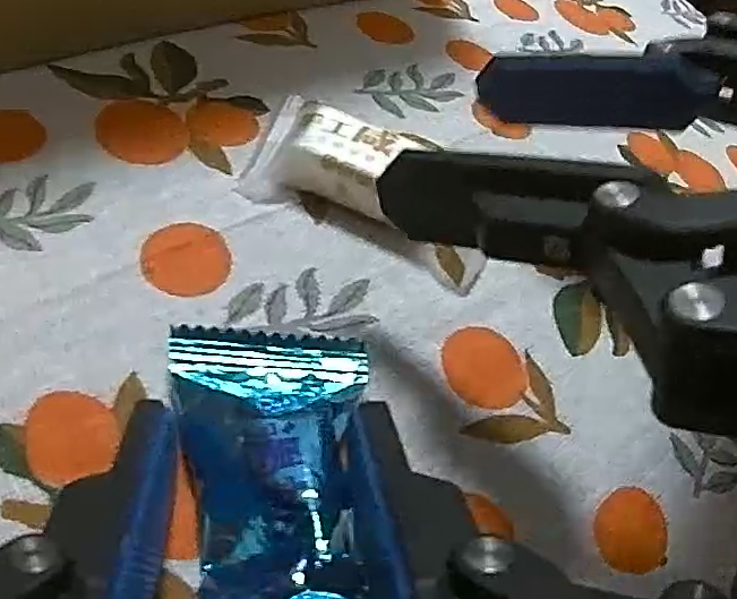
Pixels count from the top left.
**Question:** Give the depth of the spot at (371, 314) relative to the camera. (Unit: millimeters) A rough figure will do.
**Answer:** I'd estimate 161 mm.

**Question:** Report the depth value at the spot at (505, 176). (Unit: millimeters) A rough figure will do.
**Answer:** Looks like 123 mm.

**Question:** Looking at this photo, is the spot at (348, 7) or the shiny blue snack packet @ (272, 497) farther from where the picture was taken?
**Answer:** The spot at (348, 7) is farther.

